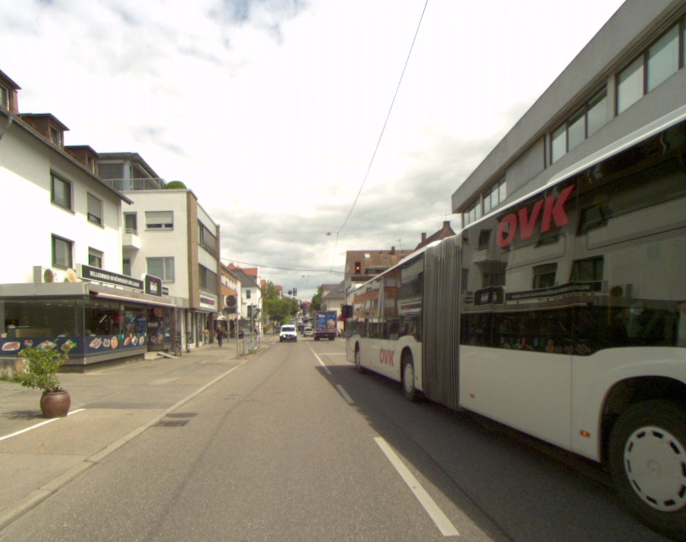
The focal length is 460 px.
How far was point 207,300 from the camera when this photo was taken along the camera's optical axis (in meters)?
35.6

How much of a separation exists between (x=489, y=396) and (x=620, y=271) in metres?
3.03

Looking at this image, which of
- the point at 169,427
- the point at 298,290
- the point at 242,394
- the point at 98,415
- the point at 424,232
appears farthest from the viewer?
the point at 424,232

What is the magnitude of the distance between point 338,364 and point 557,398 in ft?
49.2

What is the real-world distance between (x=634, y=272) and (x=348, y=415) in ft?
16.0

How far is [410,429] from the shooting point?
7191 mm

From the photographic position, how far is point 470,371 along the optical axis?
6.28m

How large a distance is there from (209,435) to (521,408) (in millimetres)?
4581

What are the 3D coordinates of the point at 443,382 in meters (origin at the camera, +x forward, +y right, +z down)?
(7.24, 1.53, 1.75)

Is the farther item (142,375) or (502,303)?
(142,375)

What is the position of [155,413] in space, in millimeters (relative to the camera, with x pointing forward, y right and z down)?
(8457, -3697, 2775)

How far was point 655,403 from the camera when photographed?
334cm

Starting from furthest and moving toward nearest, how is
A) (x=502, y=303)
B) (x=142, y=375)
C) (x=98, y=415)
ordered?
(x=142, y=375) > (x=98, y=415) > (x=502, y=303)

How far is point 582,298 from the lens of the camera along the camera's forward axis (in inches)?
286

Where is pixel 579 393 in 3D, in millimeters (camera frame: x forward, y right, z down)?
(4109, 1995, 1069)

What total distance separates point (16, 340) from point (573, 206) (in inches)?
649

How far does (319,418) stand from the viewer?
8.11 metres

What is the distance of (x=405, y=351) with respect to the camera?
31.0 ft

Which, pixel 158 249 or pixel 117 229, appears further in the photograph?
pixel 158 249

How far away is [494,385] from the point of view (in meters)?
5.61

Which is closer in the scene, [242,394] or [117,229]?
[242,394]

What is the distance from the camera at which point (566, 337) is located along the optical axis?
725 centimetres

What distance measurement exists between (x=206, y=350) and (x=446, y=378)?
1041 inches
